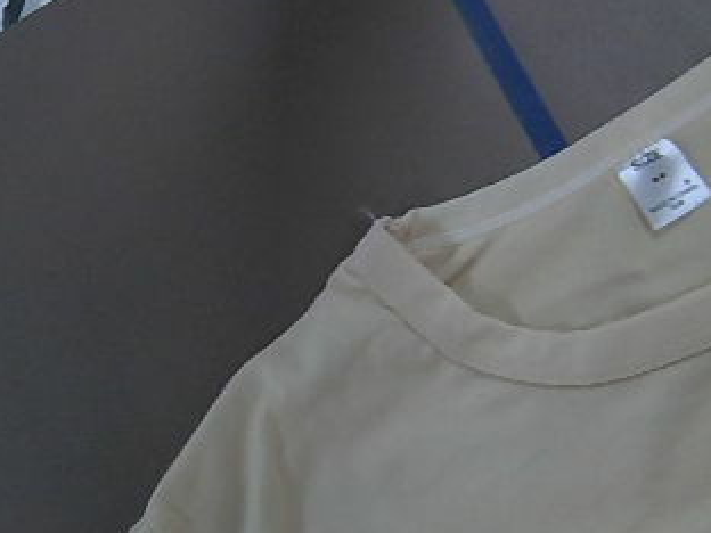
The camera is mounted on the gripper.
the surface at [151, 46] distance from lens = 428 millimetres.
estimated 3D distance, the surface at [320, 94] to the surface at [299, 69] = 14 millimetres.
more distant of the surface at [299, 69] / the surface at [602, 274] = The surface at [299, 69].
the surface at [586, 317] camera range = 348 millimetres.
camera depth of the surface at [320, 94] = 400 millimetres.
the surface at [158, 1] z distance from camera = 434 millimetres.
depth at the surface at [548, 80] = 378 millimetres.
